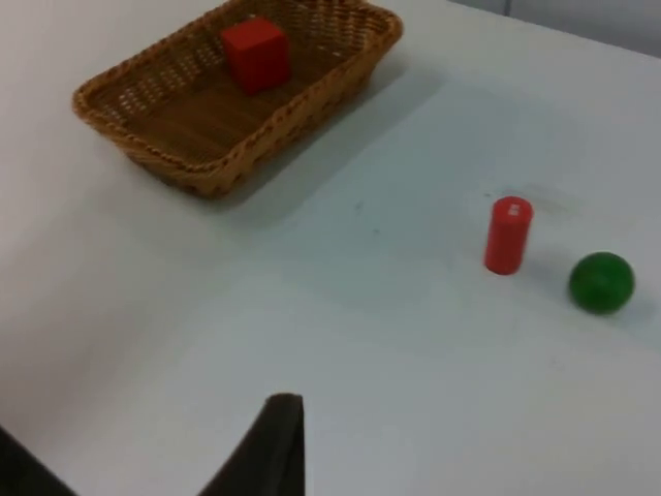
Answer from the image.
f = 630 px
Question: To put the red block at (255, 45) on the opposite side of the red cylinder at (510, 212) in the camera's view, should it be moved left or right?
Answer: right

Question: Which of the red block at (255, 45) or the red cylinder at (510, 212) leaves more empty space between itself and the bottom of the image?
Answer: the red block

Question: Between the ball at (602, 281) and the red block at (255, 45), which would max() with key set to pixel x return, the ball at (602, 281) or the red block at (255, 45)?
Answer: the ball

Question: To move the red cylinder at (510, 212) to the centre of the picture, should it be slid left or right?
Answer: left

